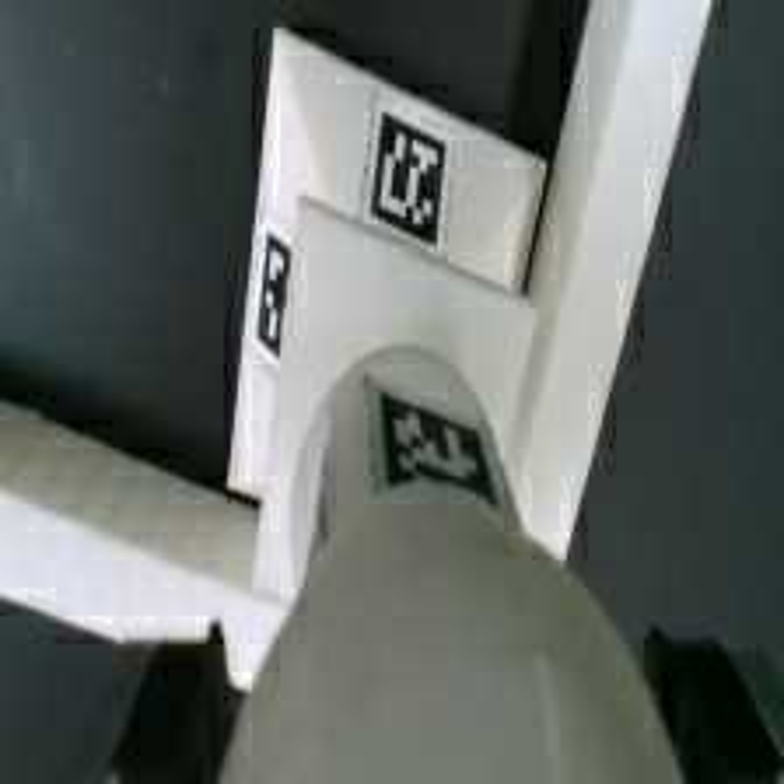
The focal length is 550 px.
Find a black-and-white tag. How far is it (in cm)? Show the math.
Position in the image: (411, 155)
Edges: (365, 171), (449, 177)
Span in pixels = sqrt((449 - 365)^2 + (177 - 171)^2) = 84 px
Real span ≈ 2.5 cm
Depth = focal length * real span / span in pixels = 550 * 2.5 / 84 = 16.4 cm
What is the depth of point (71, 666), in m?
0.204
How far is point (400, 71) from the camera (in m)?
0.173
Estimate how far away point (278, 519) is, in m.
0.130
